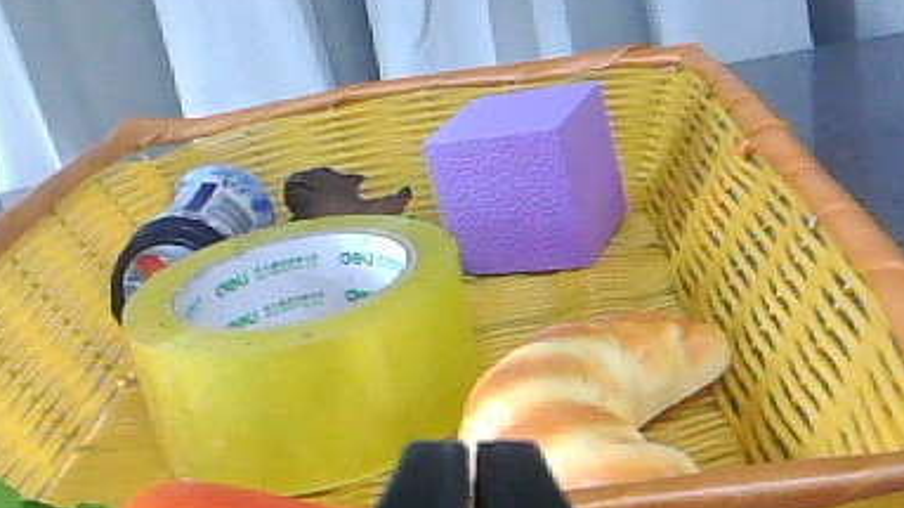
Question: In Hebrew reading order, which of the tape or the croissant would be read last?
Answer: The tape

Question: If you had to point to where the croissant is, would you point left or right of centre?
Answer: Right

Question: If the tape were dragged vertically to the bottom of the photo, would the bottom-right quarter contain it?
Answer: No

